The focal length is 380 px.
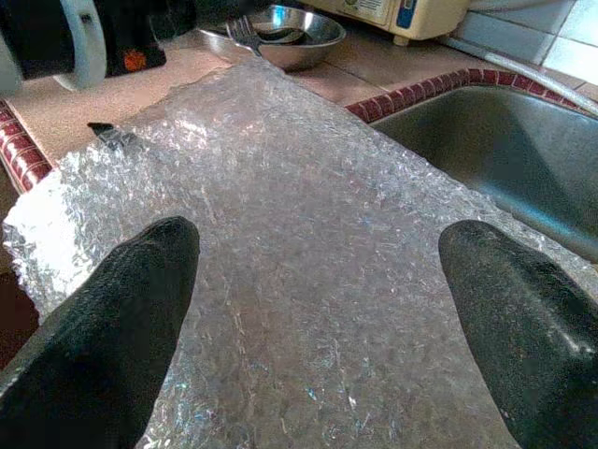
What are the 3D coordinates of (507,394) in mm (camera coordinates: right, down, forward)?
(40, 33, 71)

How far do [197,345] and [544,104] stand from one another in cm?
45.3

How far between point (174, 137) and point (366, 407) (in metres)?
0.169

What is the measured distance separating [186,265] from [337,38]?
0.343m

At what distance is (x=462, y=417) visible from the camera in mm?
109

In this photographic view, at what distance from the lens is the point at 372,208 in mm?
169

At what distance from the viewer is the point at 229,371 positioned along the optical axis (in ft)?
0.396

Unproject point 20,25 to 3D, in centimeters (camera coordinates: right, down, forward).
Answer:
(-10.3, -7.2, 14.0)

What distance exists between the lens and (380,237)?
15.8 cm

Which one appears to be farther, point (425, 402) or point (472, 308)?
point (425, 402)

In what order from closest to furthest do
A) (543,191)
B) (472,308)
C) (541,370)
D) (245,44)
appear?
(541,370)
(472,308)
(245,44)
(543,191)

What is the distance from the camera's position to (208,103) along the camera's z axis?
222 millimetres

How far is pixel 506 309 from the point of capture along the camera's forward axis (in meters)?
0.071

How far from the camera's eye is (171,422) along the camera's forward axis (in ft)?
0.372

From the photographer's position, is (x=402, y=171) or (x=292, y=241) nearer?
(x=292, y=241)

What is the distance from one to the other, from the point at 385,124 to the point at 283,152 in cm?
18.7

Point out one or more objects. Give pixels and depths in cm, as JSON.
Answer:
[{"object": "fork", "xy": [245, 35], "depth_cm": 34.2}]

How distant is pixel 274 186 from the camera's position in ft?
0.587
